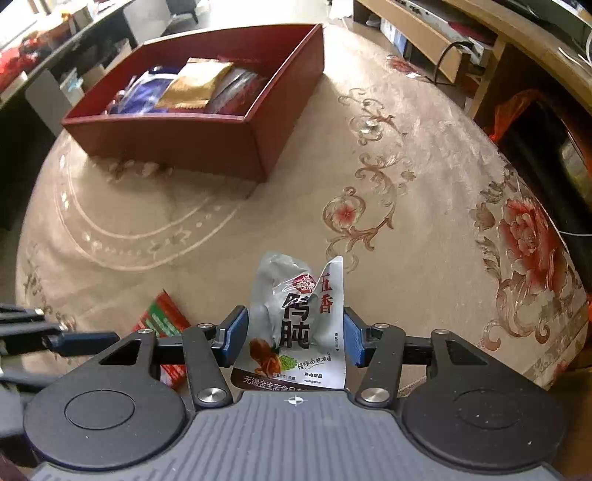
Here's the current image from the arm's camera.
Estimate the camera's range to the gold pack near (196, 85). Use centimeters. 18.0cm
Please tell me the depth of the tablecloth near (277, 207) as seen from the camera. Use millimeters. 203mm
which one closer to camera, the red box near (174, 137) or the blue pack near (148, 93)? the red box
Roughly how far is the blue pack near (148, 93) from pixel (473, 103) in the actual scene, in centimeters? 43.4cm
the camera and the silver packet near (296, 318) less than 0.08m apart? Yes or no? no
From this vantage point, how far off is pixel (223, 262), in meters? 0.191m
